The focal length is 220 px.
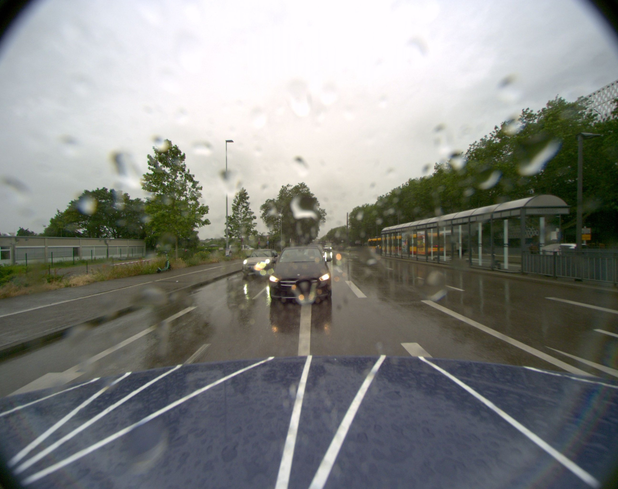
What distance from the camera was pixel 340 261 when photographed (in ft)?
69.3

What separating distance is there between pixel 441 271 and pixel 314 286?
383 inches

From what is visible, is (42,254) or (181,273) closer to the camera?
(181,273)

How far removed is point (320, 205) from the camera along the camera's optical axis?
194 feet

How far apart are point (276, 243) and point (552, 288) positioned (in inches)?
2064

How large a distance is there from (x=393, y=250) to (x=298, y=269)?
17573 millimetres

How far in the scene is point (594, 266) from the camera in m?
6.31

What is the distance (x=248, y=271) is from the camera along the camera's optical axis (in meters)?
11.7

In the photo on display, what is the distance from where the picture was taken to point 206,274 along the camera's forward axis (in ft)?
40.0

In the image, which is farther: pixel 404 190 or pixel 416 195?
pixel 404 190

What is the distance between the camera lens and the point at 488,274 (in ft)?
31.8

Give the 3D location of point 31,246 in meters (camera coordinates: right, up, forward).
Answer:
(-39.19, 0.09, 30.49)

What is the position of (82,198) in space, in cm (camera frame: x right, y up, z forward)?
(-5436, 1158, 5187)

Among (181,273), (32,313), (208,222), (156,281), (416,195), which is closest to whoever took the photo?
(32,313)

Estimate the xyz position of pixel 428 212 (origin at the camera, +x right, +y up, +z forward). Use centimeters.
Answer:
(3097, 900, 5697)

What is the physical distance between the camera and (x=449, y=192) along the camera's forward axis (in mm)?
37258

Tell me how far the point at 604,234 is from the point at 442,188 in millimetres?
25740

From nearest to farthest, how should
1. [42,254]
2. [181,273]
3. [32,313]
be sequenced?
[32,313], [181,273], [42,254]

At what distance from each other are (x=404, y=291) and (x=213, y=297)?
6.53 metres

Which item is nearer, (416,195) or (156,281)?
(156,281)

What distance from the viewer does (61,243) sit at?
3425cm

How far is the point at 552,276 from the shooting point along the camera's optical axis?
293 inches

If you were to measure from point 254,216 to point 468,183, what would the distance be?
96.2ft
